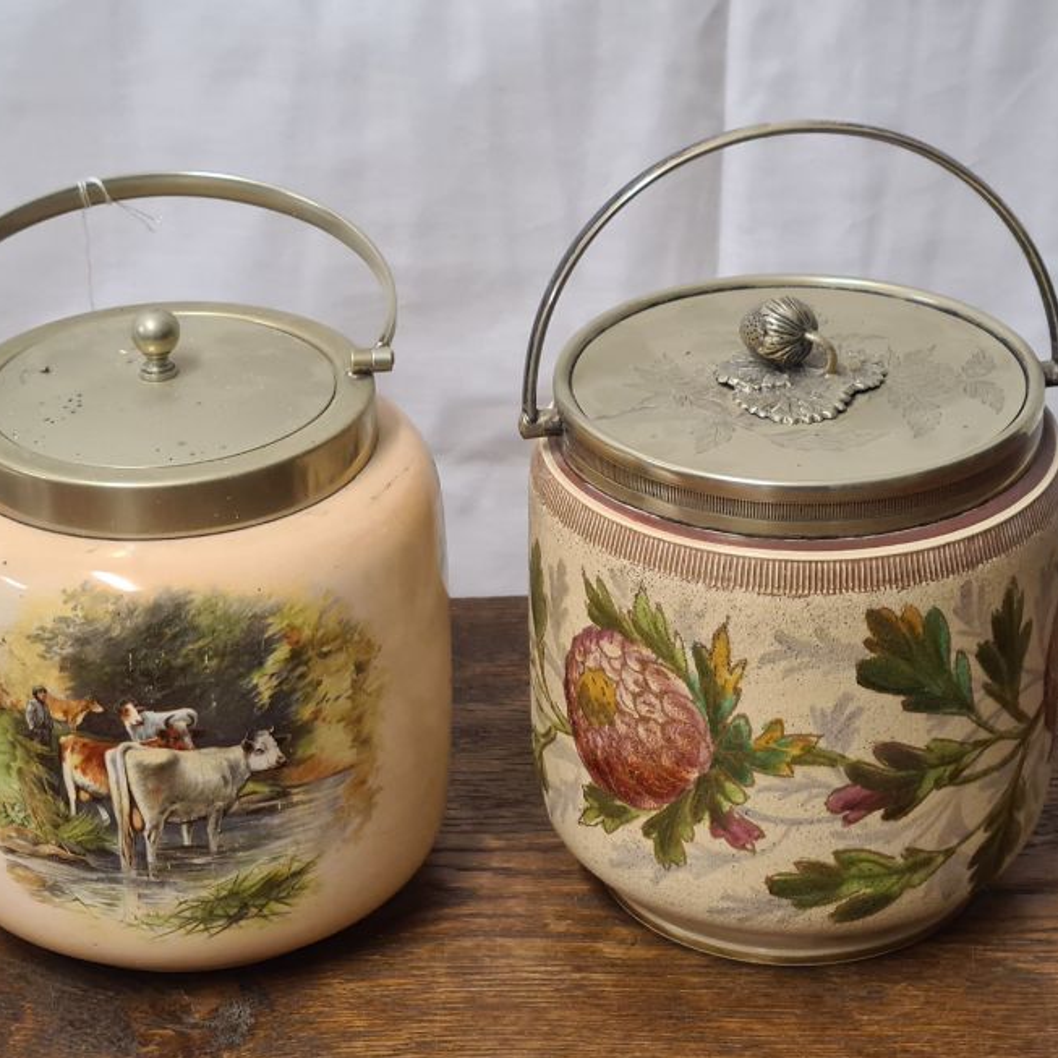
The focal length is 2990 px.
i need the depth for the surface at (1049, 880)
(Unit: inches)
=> 34.5 inches.
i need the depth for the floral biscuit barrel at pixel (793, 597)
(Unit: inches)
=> 30.1 inches.
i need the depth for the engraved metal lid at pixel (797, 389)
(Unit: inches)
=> 31.5 inches.
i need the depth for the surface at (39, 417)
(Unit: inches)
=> 31.5 inches.
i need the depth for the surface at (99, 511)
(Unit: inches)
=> 30.4 inches.
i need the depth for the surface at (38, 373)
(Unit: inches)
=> 32.3 inches.
